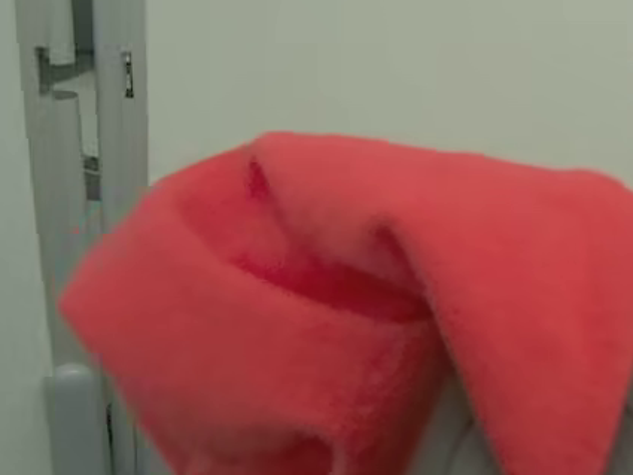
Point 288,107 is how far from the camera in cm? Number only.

65.1

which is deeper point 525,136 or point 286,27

point 525,136

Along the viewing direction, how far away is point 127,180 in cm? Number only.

65.0

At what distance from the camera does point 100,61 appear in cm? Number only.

60.7

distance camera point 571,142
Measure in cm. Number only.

73.8

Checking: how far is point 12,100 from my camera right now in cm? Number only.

60.2

